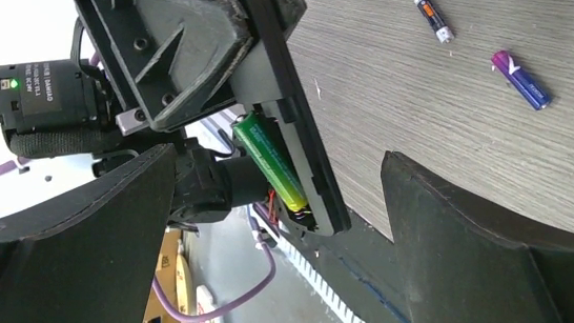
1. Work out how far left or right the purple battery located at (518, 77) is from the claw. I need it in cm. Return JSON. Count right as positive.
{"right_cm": 14}
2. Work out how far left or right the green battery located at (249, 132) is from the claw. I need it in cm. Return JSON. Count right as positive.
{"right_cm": -1}
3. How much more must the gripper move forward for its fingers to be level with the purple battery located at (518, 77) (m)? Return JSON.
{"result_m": 0.09}
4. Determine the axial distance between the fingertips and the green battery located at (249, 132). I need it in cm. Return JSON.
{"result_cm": 1}
